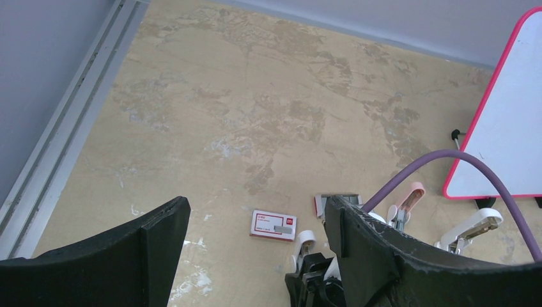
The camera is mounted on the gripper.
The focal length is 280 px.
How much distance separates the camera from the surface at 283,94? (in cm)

Approximately 53.9 cm

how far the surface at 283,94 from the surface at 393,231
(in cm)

Approximately 46.8 cm

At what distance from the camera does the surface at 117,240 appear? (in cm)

Approximately 8.3 cm

